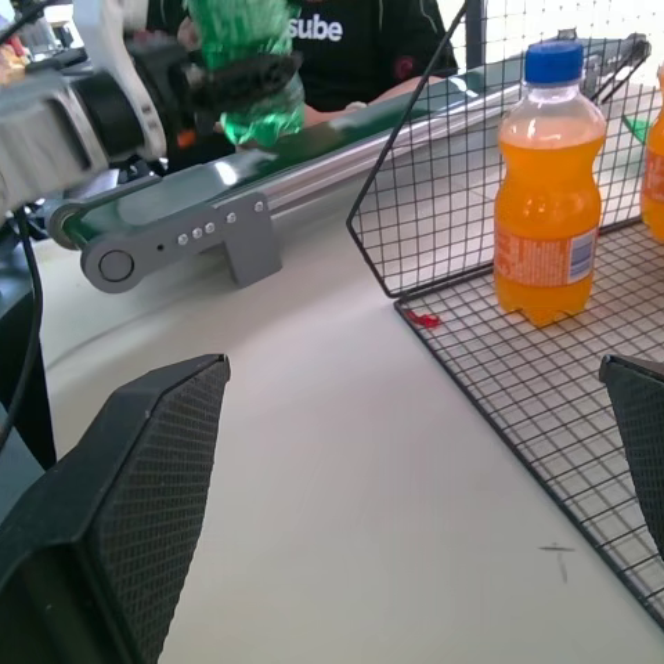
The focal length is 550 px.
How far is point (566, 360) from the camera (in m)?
0.318
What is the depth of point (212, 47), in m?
0.364
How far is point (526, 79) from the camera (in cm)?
28.6
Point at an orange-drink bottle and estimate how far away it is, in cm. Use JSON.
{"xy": [552, 134], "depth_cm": 28.4}
